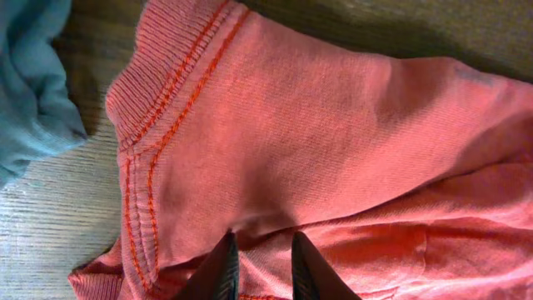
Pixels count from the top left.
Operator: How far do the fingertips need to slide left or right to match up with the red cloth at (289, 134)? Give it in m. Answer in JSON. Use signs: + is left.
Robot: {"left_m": -0.009}
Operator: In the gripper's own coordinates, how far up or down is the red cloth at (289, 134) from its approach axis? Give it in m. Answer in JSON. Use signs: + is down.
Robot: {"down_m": -0.032}
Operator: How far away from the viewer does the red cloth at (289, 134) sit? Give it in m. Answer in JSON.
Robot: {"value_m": 0.104}
